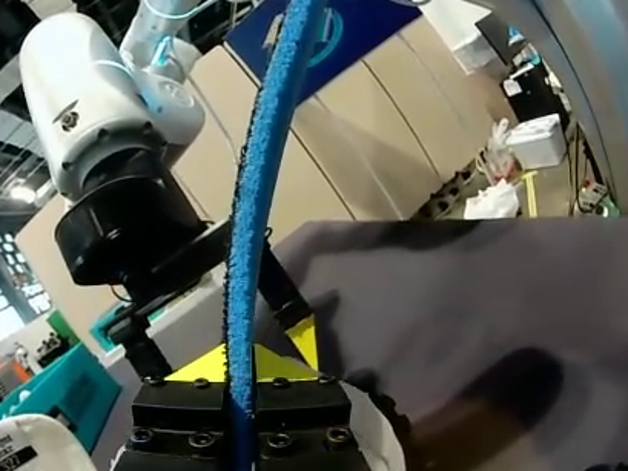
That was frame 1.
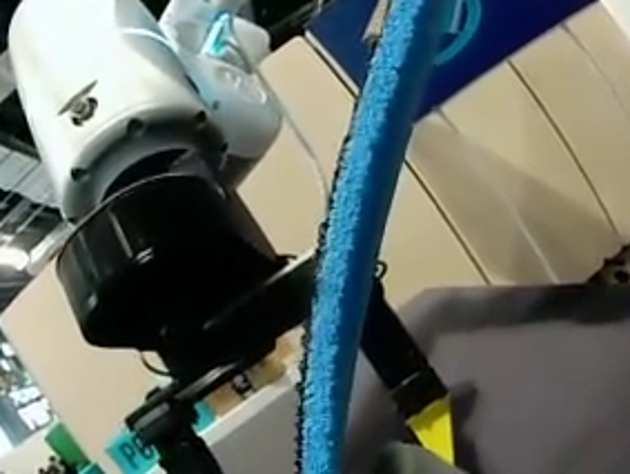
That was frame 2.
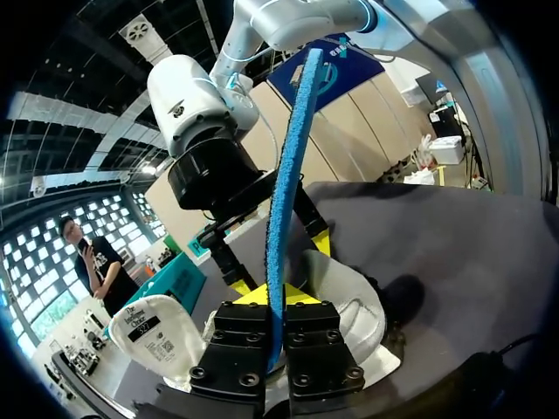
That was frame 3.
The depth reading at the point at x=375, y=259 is 232 millimetres.
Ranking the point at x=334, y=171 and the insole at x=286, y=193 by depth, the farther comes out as the point at x=334, y=171.
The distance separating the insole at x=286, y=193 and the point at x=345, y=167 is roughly 2240 millimetres.
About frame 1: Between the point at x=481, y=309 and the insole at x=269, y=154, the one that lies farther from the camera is the point at x=481, y=309.
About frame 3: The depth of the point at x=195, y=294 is 519 millimetres.
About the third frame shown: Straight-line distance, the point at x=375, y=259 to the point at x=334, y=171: 2030 millimetres.
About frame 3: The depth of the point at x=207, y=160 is 122 millimetres.
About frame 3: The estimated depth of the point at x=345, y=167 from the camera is 2085 millimetres.
